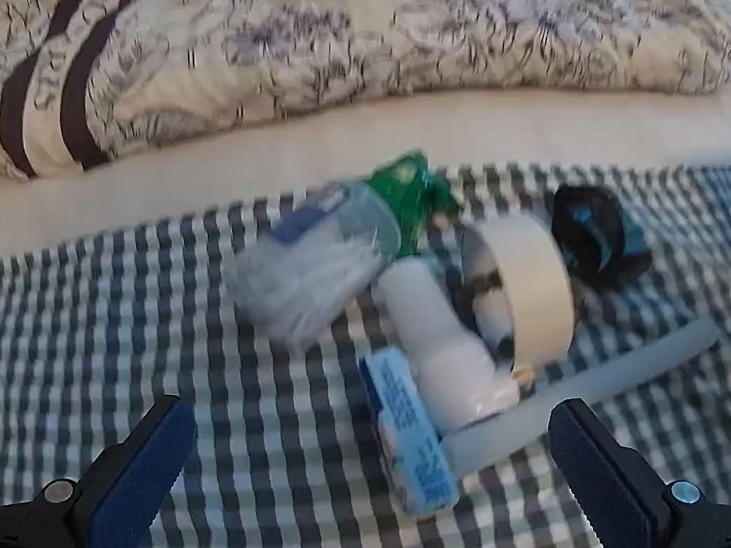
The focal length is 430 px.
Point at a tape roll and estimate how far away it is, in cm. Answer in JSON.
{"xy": [529, 301], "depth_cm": 17.6}
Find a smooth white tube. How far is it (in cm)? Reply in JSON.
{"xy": [490, 440], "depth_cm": 18.1}
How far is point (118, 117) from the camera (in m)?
0.321
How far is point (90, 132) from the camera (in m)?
0.327
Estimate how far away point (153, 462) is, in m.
0.082
